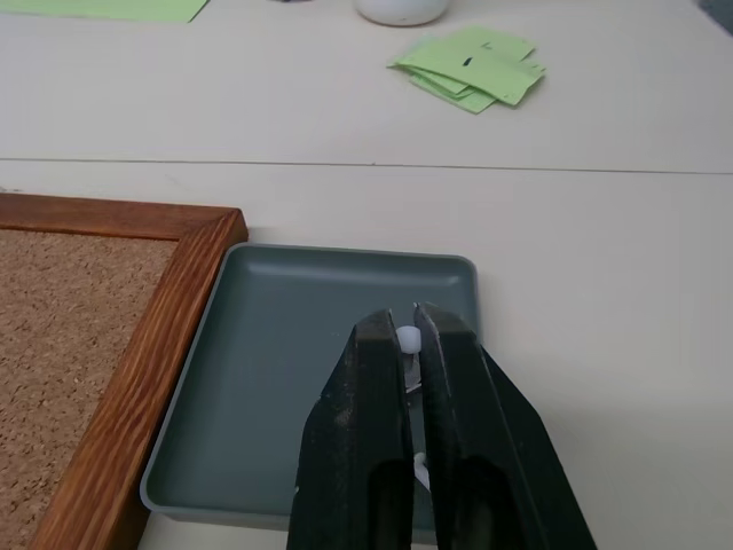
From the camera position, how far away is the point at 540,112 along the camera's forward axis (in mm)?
271

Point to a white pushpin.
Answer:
(408, 339)

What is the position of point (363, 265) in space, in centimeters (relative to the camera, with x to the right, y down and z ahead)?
(0.1, -0.5, 18.2)

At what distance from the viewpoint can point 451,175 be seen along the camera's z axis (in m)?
0.232

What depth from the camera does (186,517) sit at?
0.122m

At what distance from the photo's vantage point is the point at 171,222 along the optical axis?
0.600ft

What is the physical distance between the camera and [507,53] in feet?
0.997

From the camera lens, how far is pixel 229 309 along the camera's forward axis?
0.537ft

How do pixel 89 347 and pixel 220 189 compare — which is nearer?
pixel 89 347

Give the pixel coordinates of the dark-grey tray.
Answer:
[285, 378]

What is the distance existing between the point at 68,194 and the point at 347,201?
0.134 meters

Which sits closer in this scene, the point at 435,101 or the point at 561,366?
the point at 561,366

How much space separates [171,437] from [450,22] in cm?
34.2

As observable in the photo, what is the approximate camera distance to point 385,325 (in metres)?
0.084

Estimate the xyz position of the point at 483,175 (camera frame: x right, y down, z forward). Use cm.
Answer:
(6.4, -5.2, 23.3)

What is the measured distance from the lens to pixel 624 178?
0.232 meters

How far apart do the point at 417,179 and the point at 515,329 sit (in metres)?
0.096

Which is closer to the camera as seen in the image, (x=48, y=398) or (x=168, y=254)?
(x=48, y=398)

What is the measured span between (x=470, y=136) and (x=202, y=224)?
15.6 centimetres
